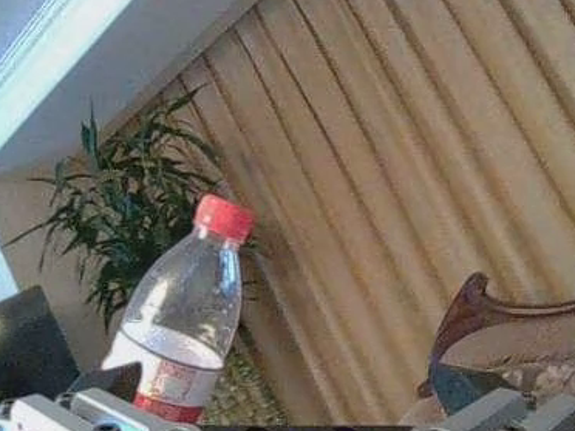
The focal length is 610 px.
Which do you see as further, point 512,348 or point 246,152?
point 246,152

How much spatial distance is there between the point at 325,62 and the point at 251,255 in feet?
3.10

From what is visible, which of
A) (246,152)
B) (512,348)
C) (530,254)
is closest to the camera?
(512,348)

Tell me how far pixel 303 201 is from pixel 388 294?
567mm

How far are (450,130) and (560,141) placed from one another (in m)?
0.40

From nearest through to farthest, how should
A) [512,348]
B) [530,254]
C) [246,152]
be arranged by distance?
[512,348]
[530,254]
[246,152]

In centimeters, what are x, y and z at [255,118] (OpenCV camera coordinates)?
(-15.1, -45.8, 287.3)

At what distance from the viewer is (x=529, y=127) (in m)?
2.25

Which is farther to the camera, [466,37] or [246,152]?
[246,152]

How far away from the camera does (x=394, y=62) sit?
8.145ft

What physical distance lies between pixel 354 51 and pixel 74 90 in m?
1.20

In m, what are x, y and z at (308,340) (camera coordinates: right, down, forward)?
(0.099, 0.601, 2.889)

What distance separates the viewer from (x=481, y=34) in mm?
2295

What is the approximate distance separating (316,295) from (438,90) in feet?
3.51

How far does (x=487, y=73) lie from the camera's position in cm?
230.0

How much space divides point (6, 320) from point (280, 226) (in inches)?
50.17

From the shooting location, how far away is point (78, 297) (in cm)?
296.4

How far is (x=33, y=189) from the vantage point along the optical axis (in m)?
3.07

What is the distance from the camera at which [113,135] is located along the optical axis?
3.26 meters

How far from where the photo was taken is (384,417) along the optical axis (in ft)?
8.72

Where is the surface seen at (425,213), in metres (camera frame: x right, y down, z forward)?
(0.564, -0.004, 2.506)

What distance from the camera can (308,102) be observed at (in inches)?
107.02
